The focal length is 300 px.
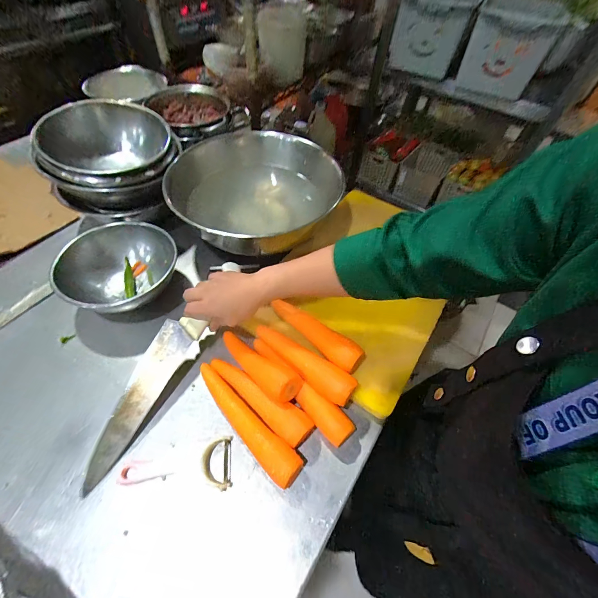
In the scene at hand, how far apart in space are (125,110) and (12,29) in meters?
2.020

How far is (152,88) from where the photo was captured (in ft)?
2.852

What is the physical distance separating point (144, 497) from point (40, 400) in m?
0.228

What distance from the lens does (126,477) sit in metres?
0.382

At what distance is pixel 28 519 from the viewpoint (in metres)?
0.359

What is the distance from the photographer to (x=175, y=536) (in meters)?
0.362

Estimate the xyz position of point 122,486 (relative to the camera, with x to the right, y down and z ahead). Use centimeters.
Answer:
(-22.6, 24.0, 37.8)

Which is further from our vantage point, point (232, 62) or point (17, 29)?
point (17, 29)

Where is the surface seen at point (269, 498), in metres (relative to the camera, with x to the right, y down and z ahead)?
(-0.039, 0.260, 0.386)

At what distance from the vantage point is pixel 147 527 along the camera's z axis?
14.34 inches

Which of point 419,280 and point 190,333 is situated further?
point 190,333

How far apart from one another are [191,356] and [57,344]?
0.231 metres

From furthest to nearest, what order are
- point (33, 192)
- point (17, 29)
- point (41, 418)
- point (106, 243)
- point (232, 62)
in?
point (17, 29) > point (232, 62) > point (33, 192) > point (106, 243) > point (41, 418)

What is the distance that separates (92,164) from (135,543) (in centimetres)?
64.5

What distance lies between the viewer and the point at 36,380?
46.2 cm

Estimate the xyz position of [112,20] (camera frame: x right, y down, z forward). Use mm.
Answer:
(-1043, -1562, 1659)

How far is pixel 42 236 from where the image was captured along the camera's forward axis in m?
0.638

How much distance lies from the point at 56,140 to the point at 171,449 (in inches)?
22.64

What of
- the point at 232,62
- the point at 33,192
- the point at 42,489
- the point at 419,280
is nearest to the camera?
the point at 419,280

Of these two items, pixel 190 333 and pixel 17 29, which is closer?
pixel 190 333

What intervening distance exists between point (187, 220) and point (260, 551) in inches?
18.51

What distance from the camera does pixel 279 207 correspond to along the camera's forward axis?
0.645 meters

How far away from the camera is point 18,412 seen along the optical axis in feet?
1.432
